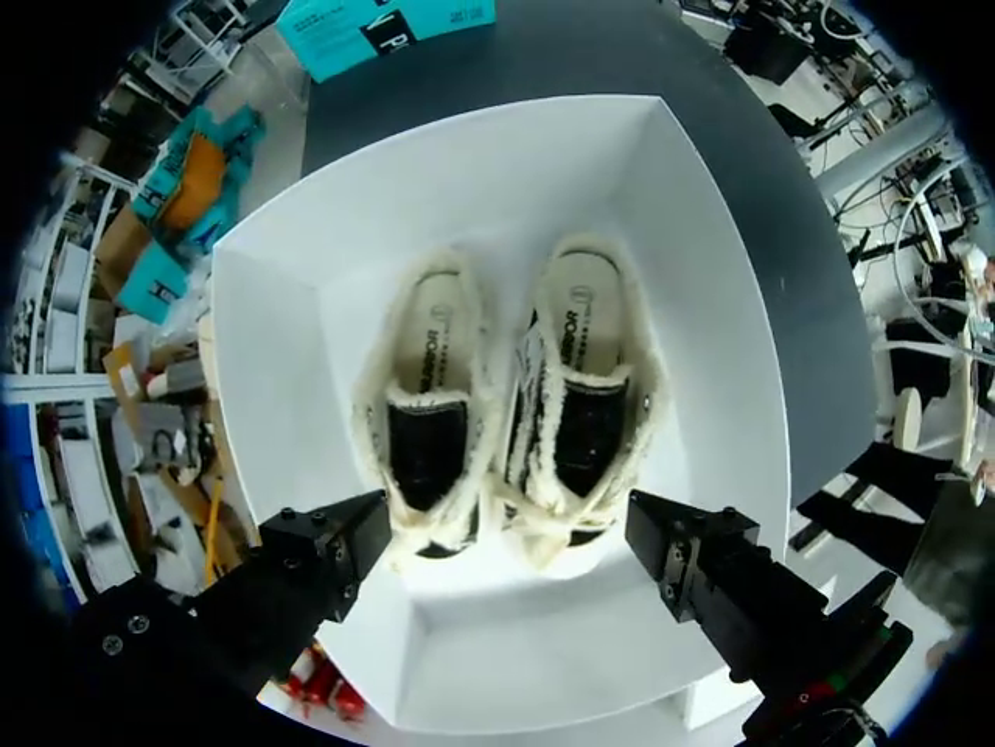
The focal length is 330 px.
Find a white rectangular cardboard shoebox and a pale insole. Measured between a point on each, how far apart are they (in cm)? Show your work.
White rectangular cardboard shoebox: pixel (471, 646), depth ≈ 23.4 cm
Pale insole: pixel (432, 343), depth ≈ 24.0 cm
Difference across the image ≈ 27.7 cm
Depth difference = 24.0 − 23.4 = 0.6 cm
Total distance = √(difference across the image² + depth difference²) = √(27.7² + 0.6²) = 27.7 cm
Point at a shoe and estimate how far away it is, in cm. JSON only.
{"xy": [426, 416], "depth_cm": 18.7}
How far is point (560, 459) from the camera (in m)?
0.19
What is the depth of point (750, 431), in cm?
16.6
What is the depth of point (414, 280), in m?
0.23
